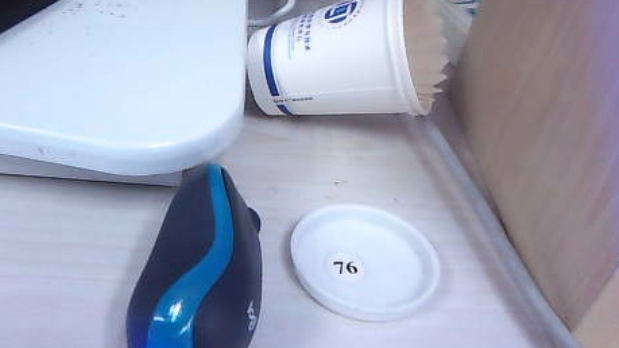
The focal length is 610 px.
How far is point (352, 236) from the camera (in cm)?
31.0
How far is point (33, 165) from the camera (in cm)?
30.9
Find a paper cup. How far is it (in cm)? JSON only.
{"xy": [335, 60], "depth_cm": 32.5}
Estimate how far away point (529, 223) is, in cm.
29.1
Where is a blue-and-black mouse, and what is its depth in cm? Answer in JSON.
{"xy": [193, 312], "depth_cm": 20.8}
